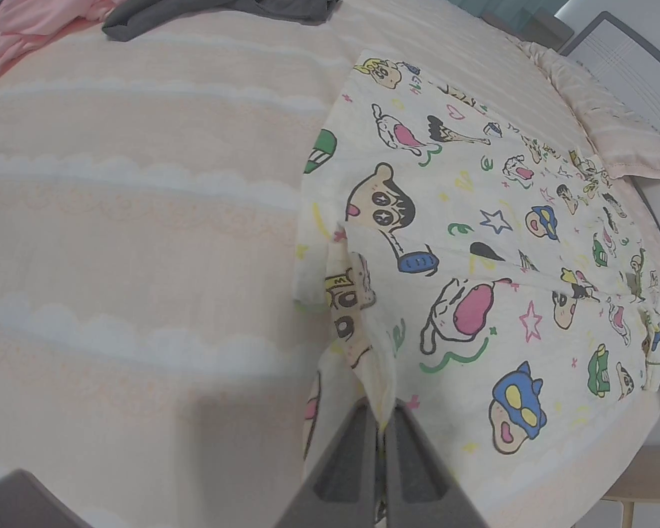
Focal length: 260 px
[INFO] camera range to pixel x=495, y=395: 0.098 m.
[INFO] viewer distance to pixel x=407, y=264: 0.117 m.
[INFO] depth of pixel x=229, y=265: 0.110 m.
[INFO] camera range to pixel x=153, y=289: 0.098 m.
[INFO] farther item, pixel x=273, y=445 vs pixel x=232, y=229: Pixel x=232, y=229.
